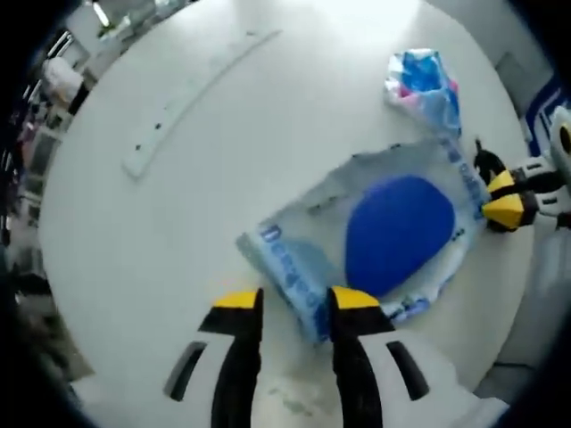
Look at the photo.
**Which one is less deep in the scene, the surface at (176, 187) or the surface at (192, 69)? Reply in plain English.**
The surface at (176, 187).

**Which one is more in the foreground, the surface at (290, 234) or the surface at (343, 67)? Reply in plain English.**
The surface at (290, 234) is closest.

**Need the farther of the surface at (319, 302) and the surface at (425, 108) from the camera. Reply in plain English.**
Probably the surface at (425, 108).

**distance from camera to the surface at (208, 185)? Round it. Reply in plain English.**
Looks like 6 inches.

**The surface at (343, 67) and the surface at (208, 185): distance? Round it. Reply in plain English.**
8 inches or so.

